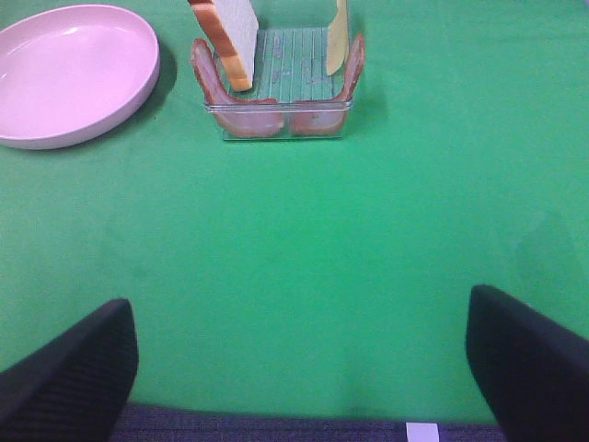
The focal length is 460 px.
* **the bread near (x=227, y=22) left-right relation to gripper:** left
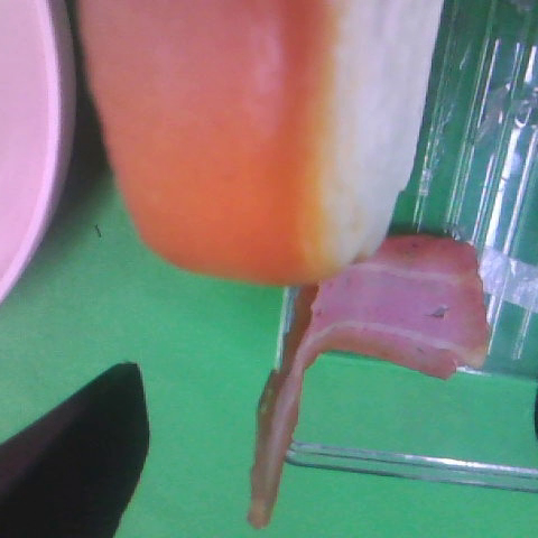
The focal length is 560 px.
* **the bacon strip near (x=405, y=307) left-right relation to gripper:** right
